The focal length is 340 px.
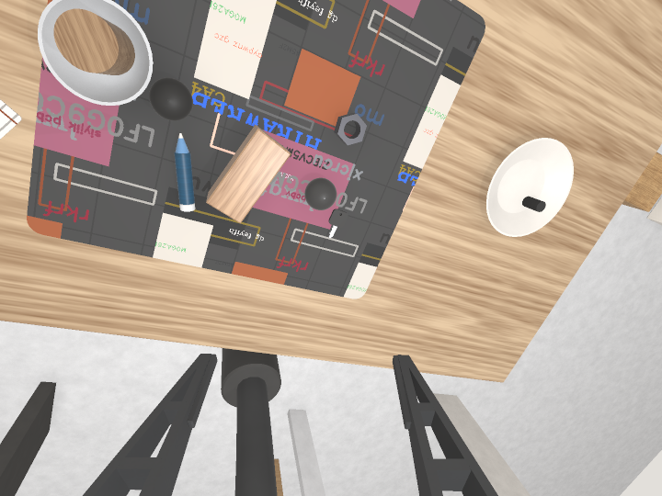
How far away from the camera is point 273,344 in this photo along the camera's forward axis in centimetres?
52.5

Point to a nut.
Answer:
(358,132)

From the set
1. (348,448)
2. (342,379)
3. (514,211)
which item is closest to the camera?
(514,211)

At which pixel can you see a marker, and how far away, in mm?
(184,175), 378 mm

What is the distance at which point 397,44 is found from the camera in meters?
0.395

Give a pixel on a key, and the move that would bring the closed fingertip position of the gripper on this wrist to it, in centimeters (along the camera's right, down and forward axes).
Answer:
[336, 220], offset (1.9, -8.3, 31.6)

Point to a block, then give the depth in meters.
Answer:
(247,174), 0.366 meters

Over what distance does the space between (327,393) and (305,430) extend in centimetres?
20.9

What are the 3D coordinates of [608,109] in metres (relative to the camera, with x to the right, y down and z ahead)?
(0.409, -0.204, 0.507)

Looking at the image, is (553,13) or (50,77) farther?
(553,13)

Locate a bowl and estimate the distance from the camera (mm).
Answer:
[91, 82], 331 mm

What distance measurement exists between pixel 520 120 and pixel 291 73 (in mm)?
323

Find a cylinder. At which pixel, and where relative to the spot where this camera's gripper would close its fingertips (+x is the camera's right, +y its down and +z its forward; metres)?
[93, 43], offset (-0.181, -0.212, 0.131)

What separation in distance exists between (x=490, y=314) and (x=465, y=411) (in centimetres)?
169.8

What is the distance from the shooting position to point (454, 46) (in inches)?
16.24

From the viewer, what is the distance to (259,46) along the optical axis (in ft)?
1.185

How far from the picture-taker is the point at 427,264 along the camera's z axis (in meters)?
0.537

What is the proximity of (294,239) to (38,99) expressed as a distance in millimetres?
298

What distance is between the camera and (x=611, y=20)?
0.452 m

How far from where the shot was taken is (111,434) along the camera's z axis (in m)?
1.584

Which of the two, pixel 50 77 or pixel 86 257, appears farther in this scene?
pixel 86 257

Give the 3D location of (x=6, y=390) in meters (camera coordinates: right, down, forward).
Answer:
(-1.291, 0.570, 1.368)

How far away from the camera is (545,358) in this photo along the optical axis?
221.3cm
